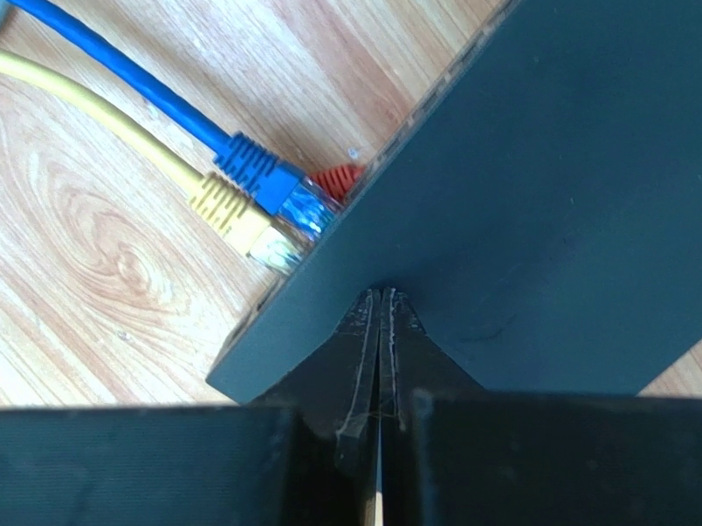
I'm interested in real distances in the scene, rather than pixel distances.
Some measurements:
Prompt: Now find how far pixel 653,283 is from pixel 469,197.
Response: 53 mm

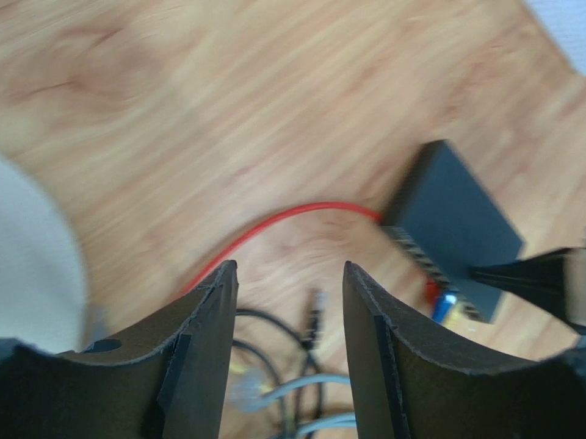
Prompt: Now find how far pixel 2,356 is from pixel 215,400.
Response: 81 mm

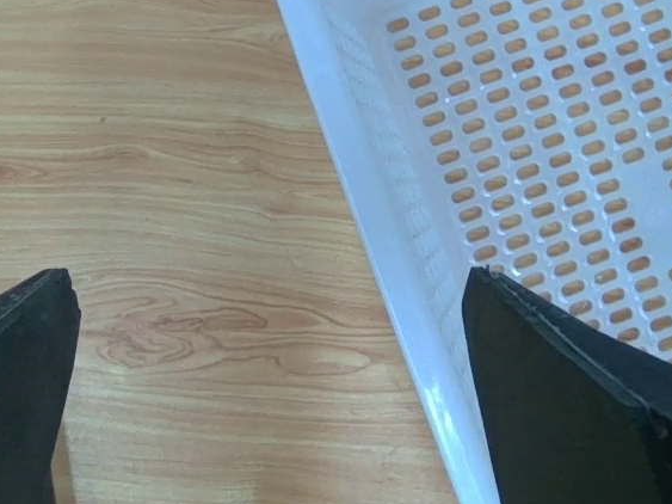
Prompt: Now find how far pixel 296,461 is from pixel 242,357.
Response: 55 mm

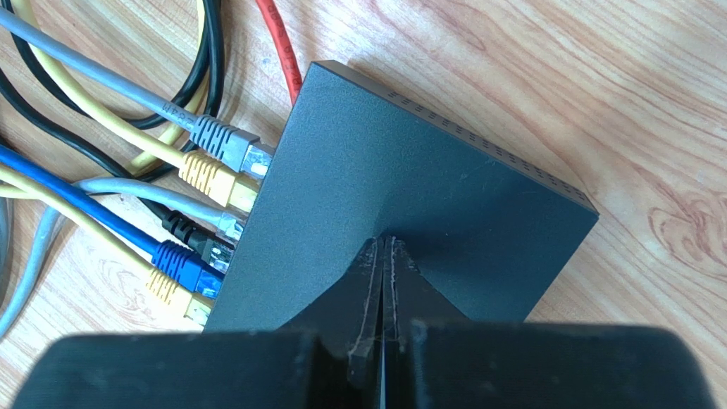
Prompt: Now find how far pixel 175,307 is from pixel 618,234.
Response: 173 mm

